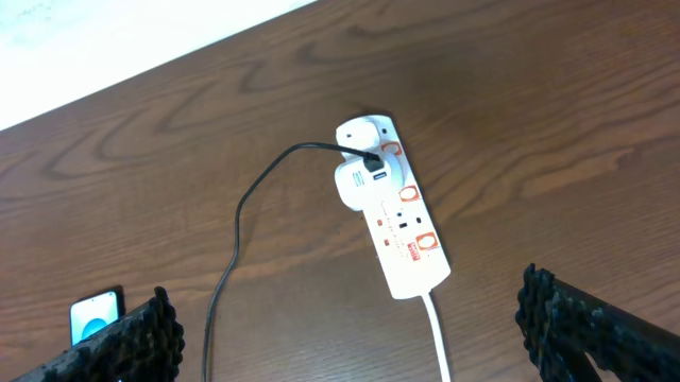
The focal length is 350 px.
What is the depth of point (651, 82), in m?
0.369
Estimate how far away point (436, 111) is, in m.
0.413
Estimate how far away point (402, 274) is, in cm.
35.2
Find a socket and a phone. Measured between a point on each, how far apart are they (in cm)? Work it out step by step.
Socket: at (395, 224), depth ≈ 36.5 cm
Phone: at (97, 314), depth ≈ 43.4 cm
Offset in the image plane ≈ 38.7 cm
Depth offset = 43.4 - 36.5 = 6.9 cm
Straight-line distance = √(offset in the image plane² + depth offset²) = √(38.7² + 6.9²) = 39.3 cm
